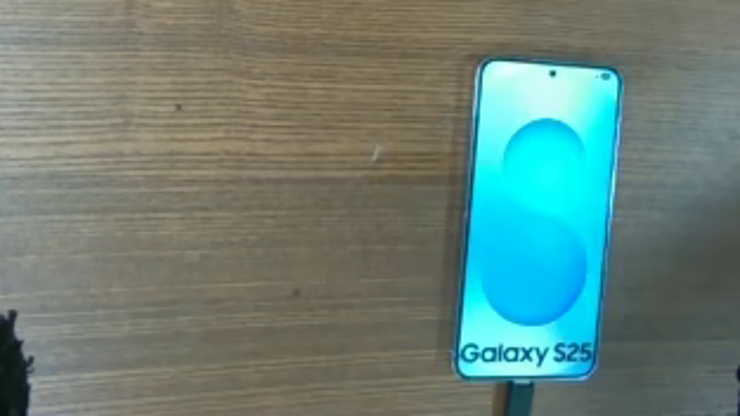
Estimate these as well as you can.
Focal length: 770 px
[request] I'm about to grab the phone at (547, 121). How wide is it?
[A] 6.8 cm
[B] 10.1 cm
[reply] A
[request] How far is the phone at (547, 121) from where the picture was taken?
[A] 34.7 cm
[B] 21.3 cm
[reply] A
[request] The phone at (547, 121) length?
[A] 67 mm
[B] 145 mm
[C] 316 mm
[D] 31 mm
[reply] B
